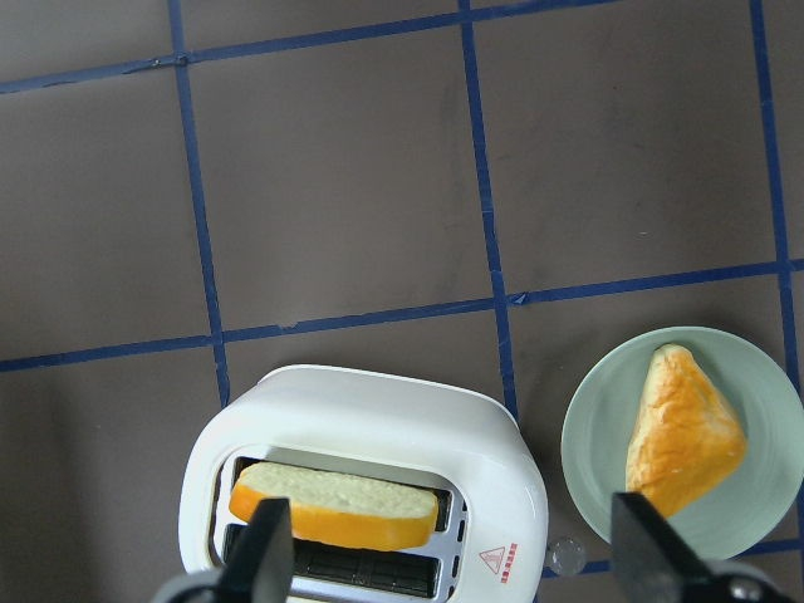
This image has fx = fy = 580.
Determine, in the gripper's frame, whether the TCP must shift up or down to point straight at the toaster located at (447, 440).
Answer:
down
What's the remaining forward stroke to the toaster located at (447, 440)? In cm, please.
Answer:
18.6
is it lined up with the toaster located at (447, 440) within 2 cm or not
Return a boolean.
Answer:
false
